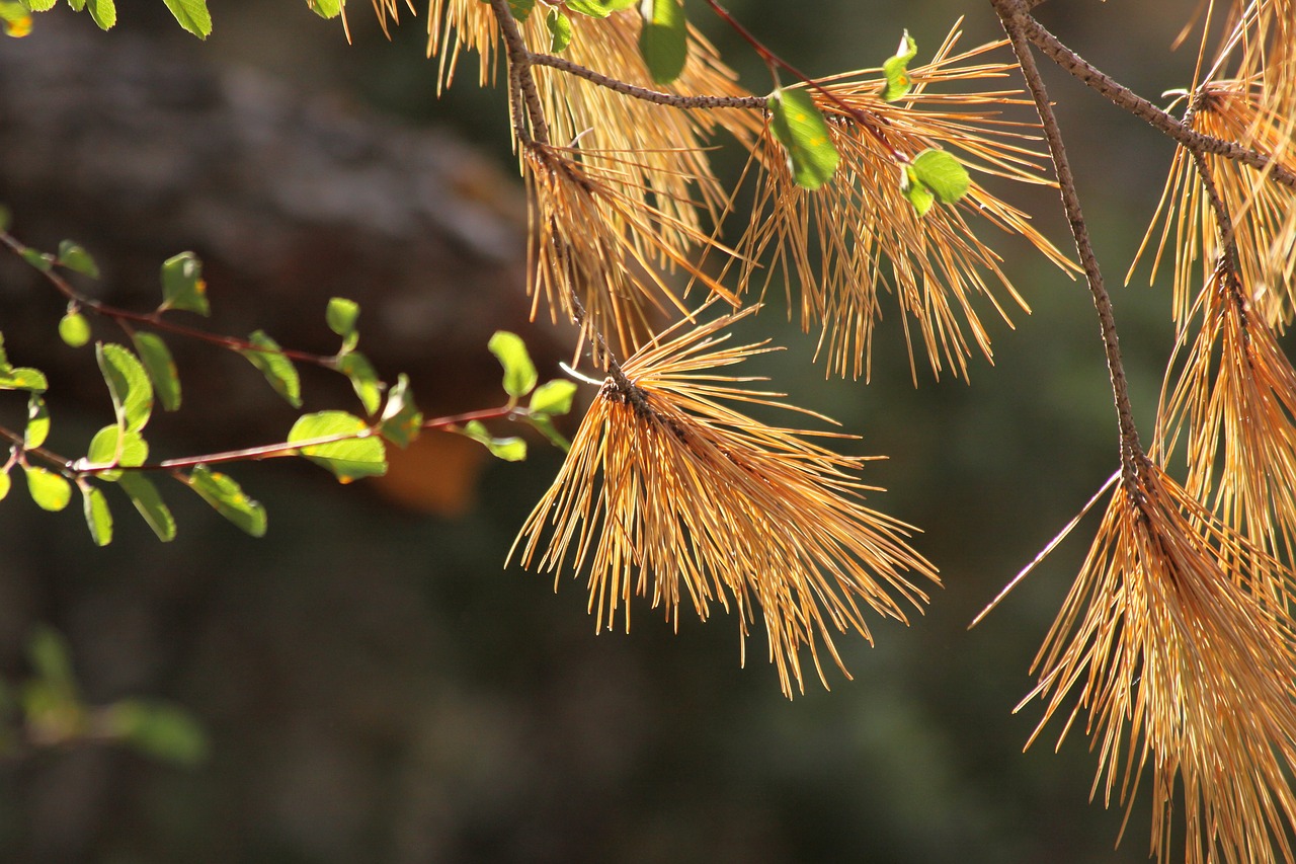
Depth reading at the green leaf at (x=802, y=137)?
55 cm.
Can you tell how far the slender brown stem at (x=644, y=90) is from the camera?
61 cm.
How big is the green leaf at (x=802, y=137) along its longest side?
3 cm.
